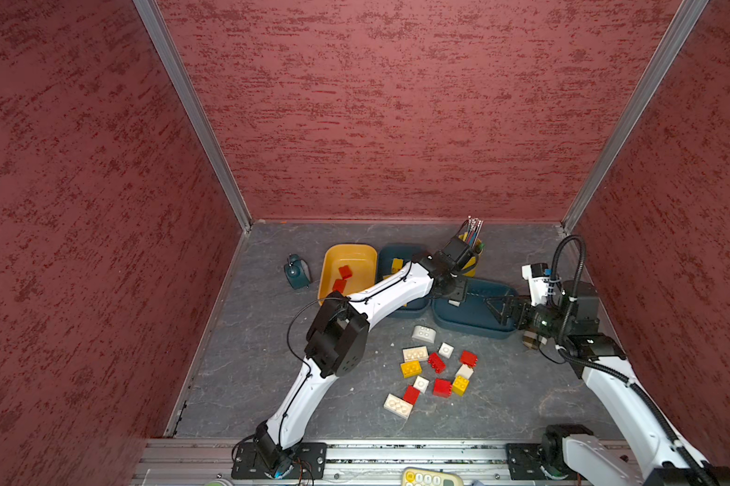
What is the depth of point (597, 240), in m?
1.13
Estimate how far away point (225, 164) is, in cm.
108.7
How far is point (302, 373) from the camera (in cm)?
61.1
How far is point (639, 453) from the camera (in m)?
0.46
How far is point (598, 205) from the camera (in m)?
1.13
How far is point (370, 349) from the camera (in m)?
0.94
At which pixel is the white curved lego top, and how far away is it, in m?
(420, 332), 0.944 m
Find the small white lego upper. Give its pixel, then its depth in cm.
(445, 349), 92.7 cm
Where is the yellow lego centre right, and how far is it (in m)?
(412, 368), 0.890 m
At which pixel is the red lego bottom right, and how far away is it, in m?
(441, 387), 0.861 m
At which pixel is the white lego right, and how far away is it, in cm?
(465, 370), 88.3 cm
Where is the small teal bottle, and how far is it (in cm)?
(297, 271), 99.8 cm
